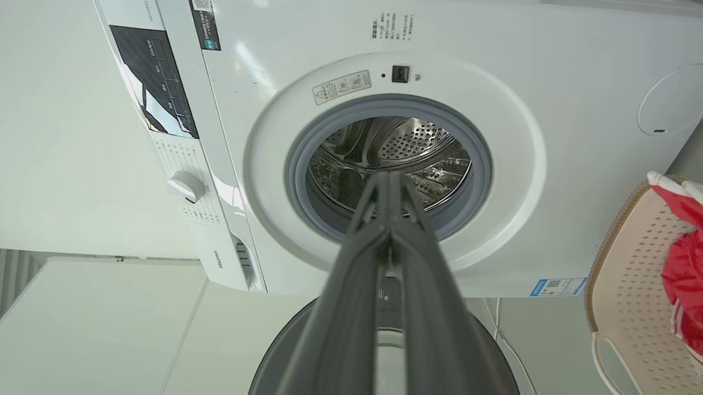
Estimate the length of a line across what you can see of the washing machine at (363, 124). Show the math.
True size ≈ 81.8 cm
Edges: (139, 118), (691, 133)
Apparent size = √((691 - 139)² + (133 - 118)²) = 552 px
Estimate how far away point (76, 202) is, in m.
1.246
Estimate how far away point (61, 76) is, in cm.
100.9
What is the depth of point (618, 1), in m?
0.398
